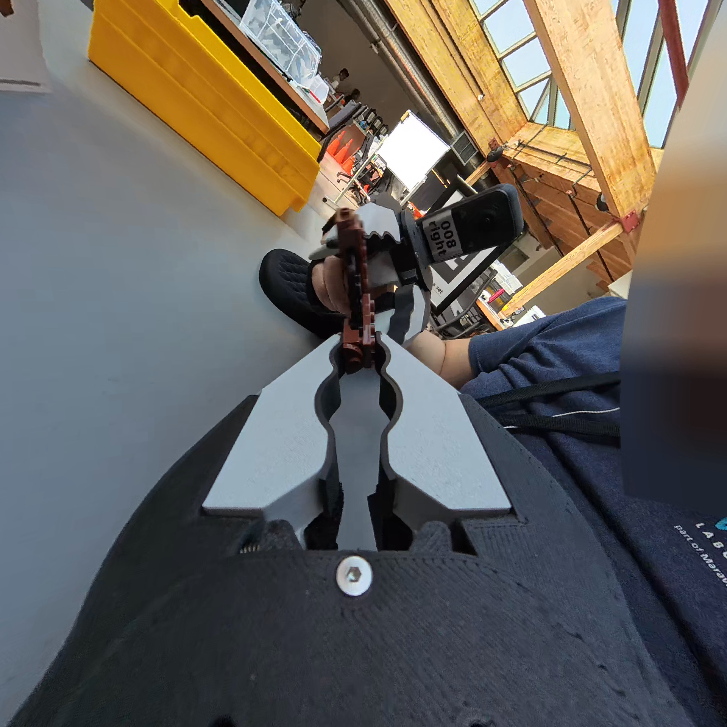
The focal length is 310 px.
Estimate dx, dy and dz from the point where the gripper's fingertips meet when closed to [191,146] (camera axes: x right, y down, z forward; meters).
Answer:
(-0.236, -0.284, 0.267)

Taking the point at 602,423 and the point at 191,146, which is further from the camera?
the point at 191,146

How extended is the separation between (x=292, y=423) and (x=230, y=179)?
19.51 inches

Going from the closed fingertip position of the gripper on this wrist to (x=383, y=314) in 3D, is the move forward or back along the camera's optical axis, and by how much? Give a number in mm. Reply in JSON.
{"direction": "forward", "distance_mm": 92}

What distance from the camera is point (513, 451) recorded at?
3.00 inches

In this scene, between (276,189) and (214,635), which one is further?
(276,189)

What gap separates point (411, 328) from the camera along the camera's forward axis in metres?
0.213

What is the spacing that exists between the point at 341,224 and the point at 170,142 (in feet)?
1.349

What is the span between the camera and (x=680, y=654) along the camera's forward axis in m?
0.174

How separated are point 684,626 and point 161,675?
0.901 feet

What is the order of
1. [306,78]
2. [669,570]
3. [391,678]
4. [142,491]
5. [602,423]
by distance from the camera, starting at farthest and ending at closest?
[306,78]
[602,423]
[669,570]
[142,491]
[391,678]

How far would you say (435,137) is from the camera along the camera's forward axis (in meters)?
3.508

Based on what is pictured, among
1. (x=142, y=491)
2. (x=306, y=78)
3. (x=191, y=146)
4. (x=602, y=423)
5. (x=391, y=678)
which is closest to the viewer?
(x=391, y=678)

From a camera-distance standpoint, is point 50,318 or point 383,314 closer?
point 50,318

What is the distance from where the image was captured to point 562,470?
0.855ft

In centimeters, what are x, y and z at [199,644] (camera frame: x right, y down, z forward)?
(-2.3, 4.0, 4.3)

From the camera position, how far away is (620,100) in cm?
364.8

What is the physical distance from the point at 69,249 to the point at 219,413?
14.1 cm

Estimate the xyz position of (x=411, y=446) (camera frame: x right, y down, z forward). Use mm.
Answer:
(12, 21, 78)

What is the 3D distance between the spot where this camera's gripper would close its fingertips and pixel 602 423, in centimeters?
25.0

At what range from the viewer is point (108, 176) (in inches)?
10.34

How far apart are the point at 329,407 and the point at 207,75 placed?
0.488 metres

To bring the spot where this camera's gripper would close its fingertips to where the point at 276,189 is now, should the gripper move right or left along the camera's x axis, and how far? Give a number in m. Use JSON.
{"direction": "left", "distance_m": 0.131}

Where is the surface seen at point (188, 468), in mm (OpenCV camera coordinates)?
(-42, 25, 73)

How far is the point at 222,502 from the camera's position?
0.065 metres

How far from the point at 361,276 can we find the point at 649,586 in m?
0.263

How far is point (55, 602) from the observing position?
10.8 cm
